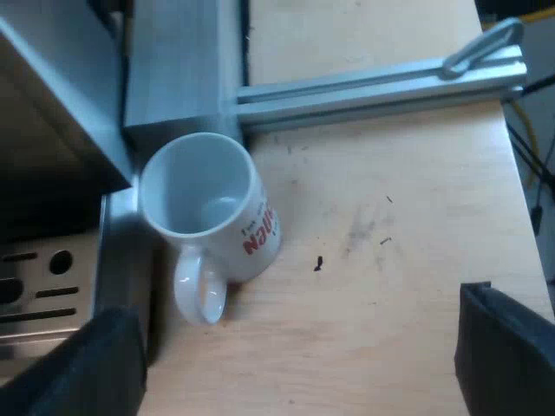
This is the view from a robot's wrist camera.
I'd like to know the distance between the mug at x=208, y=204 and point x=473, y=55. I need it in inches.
9.7in

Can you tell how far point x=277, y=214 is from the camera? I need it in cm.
44.9cm

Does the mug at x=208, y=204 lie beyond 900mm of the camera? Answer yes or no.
No

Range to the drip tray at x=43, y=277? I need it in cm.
39.3cm

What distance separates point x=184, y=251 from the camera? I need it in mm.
353mm

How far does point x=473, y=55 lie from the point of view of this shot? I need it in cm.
43.4cm

